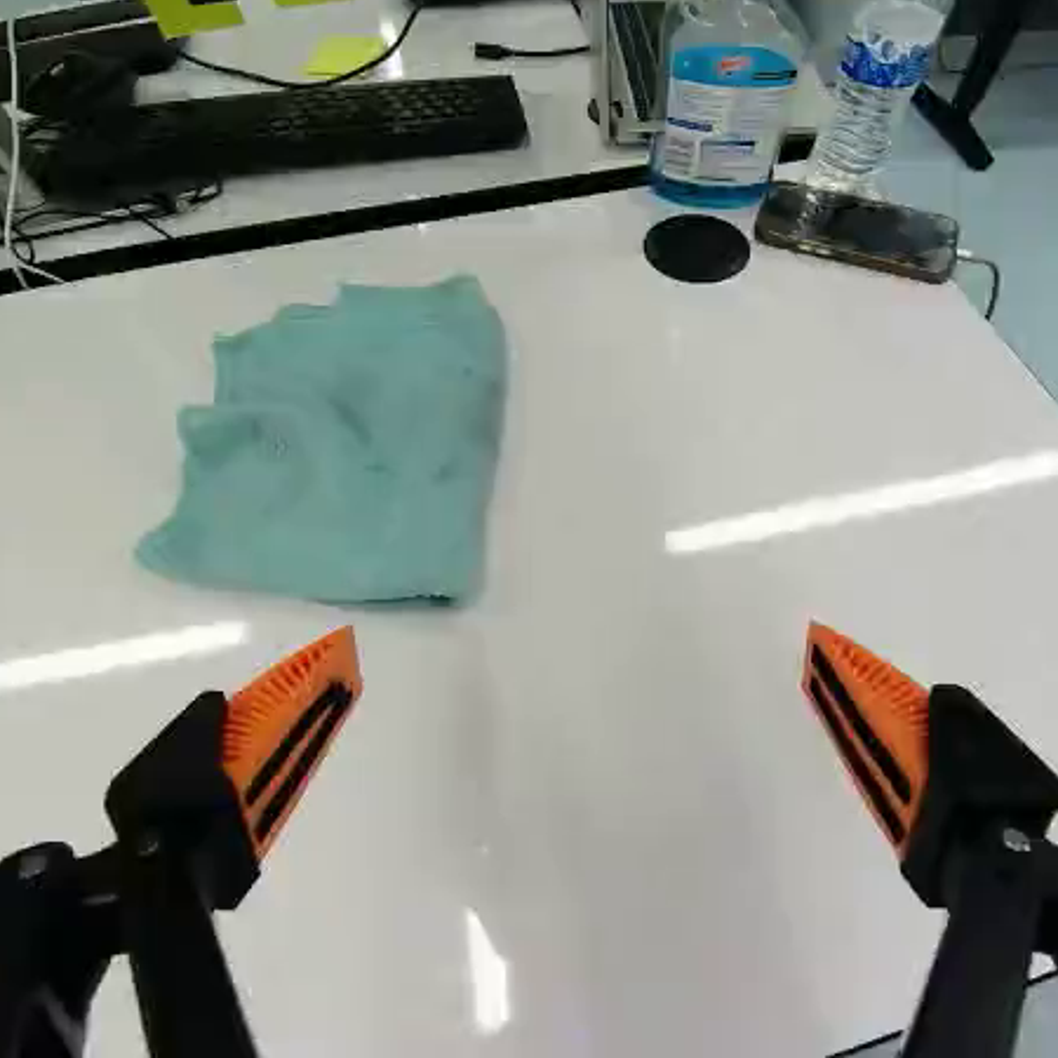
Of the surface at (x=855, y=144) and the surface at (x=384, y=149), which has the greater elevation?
The surface at (x=855, y=144)
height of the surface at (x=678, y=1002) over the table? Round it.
Roughly 0 in
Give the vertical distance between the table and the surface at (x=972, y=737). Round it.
Roughly 7 in
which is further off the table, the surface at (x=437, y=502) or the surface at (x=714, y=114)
The surface at (x=714, y=114)
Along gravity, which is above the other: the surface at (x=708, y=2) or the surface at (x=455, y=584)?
The surface at (x=708, y=2)
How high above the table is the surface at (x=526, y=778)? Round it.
Roughly 0 in
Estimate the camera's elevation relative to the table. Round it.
Roughly 12 in
